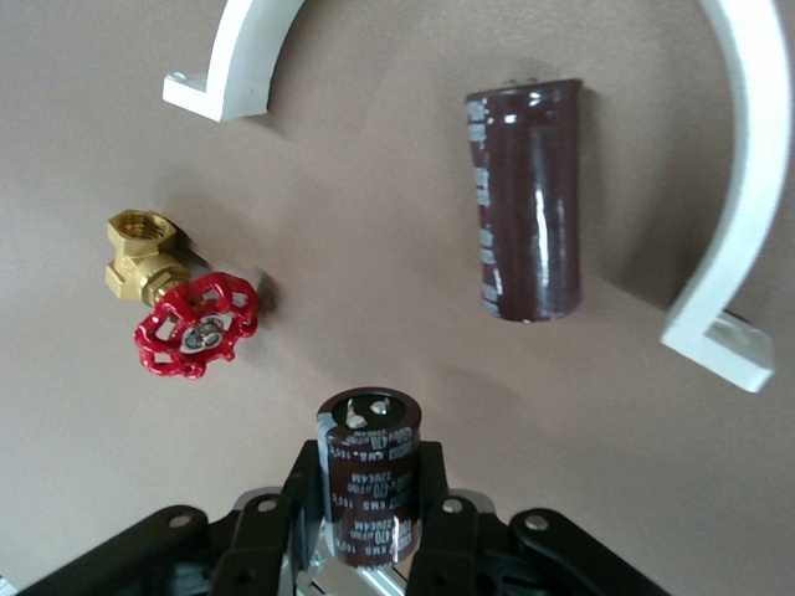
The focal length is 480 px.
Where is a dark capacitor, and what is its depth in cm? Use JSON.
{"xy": [523, 127], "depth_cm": 11.8}
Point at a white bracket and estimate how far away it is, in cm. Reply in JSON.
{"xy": [704, 334], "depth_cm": 12.1}
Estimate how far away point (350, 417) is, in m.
0.135
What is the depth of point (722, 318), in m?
0.133
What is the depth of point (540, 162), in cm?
12.1
